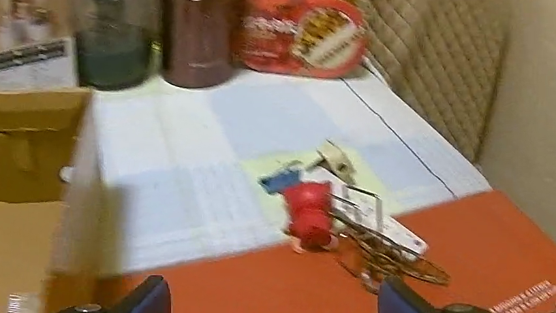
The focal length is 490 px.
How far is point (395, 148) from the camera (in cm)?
61.7
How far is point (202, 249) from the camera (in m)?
0.446
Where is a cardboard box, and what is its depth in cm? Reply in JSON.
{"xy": [19, 0], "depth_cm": 51.8}
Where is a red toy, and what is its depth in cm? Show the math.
Position in the image: (308, 201)
Endpoints: (306, 182), (309, 249)
Apparent span = √((309 - 306)² + (249 - 182)²) = 67 px
Physical span ≈ 6.5 cm
Depth = focal length · physical span / apparent span = 490 · 6.5 / 67 = 47.5 cm
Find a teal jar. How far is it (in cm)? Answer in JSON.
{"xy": [113, 39], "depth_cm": 62.5}
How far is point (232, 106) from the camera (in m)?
0.661
